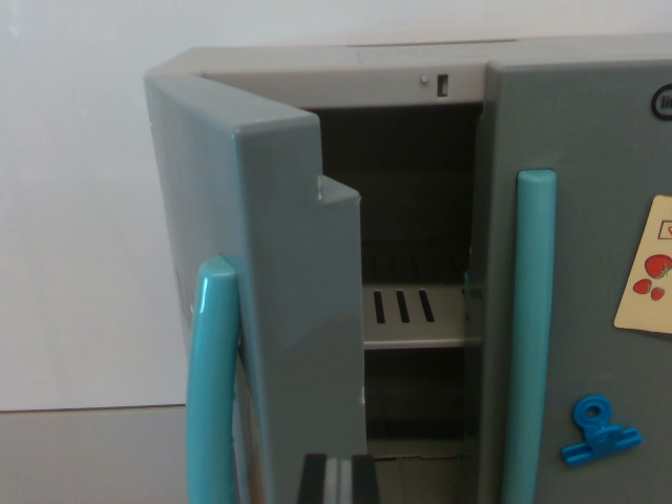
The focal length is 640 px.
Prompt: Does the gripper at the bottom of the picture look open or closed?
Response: It looks nearly closed, with only a narrow gap between its two dark fingers.

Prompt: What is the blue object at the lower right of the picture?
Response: It is a blue clip with a round hole in its top, on the front of the right door.

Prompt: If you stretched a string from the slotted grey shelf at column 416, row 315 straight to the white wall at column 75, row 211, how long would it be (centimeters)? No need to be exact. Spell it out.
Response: thirty-one centimetres

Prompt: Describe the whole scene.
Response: A grey toy fridge with teal handles stands in front of a white wall. Its left door is open, showing a dark, empty-looking interior with a slotted shelf, while the right door is shut and has a strawberry card and a blue clip on it. The dark fingers of a gripper reach in from the bottom edge.

